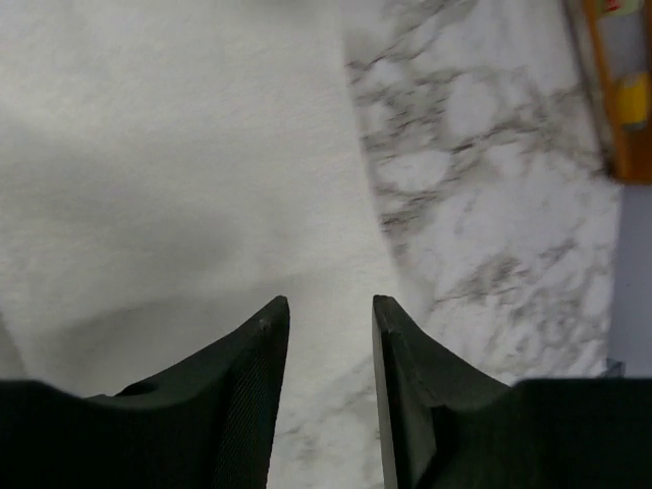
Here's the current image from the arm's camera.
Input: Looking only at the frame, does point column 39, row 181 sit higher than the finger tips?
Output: Yes.
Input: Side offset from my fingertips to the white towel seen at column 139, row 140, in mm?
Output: 70 millimeters to the left.
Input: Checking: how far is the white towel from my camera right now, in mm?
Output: 161 millimeters.
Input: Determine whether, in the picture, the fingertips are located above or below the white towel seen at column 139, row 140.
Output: Below.
